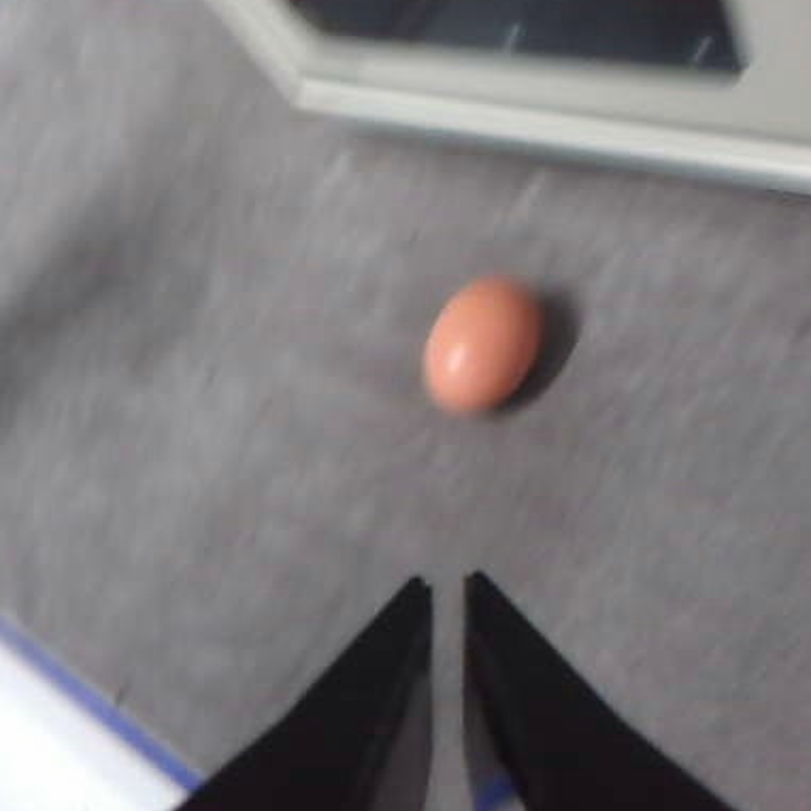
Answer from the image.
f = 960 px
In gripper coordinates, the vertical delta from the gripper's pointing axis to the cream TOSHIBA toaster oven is 64 mm up.
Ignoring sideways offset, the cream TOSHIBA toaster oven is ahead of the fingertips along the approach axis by 220 mm.
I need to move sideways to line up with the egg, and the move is 19 mm right.
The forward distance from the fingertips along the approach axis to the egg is 254 mm.
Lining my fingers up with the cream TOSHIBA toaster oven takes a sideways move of 109 mm right.
